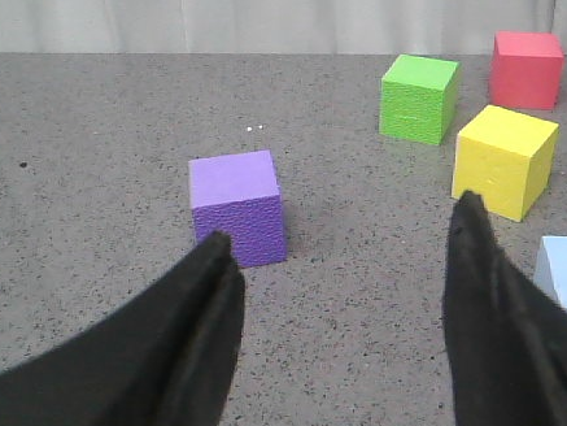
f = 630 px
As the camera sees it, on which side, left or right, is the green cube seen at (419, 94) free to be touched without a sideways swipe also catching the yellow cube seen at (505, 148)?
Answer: left
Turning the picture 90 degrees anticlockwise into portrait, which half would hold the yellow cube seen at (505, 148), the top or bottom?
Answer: top
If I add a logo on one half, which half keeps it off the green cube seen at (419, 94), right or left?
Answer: left
